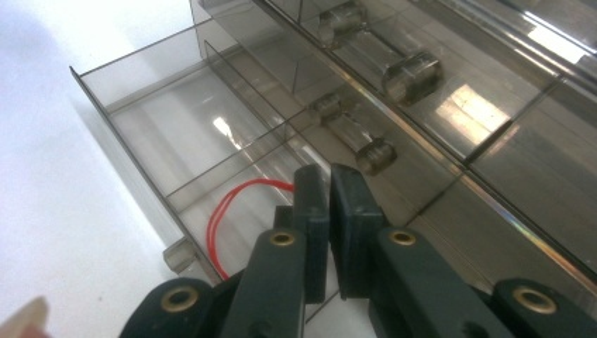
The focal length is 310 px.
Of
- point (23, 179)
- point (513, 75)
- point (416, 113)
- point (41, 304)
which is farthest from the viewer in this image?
point (23, 179)

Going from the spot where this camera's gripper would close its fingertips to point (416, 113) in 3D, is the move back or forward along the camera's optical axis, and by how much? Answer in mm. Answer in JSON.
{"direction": "back", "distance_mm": 25}

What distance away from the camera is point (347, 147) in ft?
0.369

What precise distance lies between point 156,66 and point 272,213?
0.338 ft

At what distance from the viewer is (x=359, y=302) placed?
0.128 m

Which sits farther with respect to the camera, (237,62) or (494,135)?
(237,62)

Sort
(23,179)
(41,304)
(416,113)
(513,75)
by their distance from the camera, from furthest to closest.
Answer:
(23,179) > (41,304) > (416,113) > (513,75)

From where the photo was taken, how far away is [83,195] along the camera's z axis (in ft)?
0.470

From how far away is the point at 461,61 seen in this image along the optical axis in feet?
0.231

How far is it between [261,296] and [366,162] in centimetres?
6.3

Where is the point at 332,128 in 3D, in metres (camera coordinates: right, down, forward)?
(0.013, -0.015, 0.114)

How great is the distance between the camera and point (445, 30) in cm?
6.9

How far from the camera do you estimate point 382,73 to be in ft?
0.261

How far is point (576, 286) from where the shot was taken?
7.7cm

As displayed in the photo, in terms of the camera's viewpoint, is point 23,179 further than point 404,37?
Yes

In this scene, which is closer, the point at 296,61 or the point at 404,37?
the point at 404,37

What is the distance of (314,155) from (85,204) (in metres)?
0.112

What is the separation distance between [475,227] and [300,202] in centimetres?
5.6

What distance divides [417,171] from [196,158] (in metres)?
0.107

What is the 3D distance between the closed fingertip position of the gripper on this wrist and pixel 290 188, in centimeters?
4.2

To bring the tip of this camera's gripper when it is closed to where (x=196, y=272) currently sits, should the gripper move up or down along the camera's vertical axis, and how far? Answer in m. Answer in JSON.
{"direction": "down", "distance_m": 0.034}

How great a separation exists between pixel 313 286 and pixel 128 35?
208mm

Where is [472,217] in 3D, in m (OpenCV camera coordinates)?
(0.053, 0.015, 0.092)

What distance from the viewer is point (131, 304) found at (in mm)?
122

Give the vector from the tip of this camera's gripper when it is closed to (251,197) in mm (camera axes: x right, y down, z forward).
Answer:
(-31, 7, 36)

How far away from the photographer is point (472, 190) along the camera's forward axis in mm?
87

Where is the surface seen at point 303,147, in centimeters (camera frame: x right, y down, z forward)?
(0.3, -1.1, 16.0)
